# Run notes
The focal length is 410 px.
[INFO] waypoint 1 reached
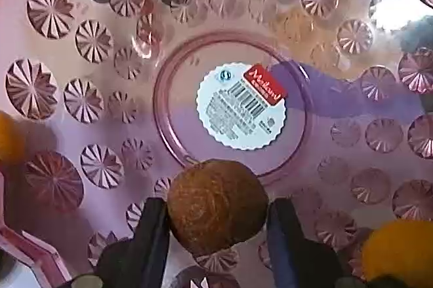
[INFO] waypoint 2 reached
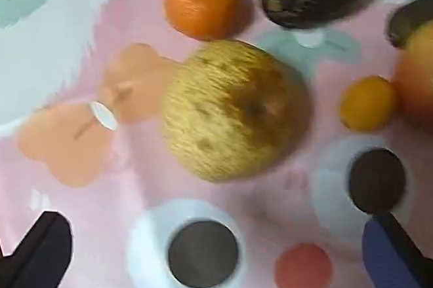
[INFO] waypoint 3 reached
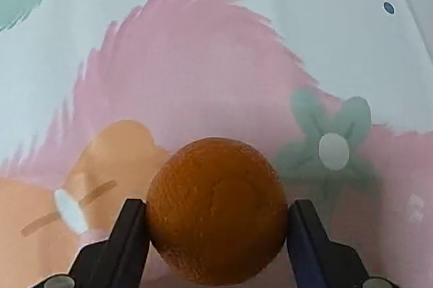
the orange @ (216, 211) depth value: 10.0 cm
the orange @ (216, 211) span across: 3.9 cm
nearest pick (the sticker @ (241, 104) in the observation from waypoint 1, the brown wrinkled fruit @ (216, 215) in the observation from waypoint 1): the brown wrinkled fruit
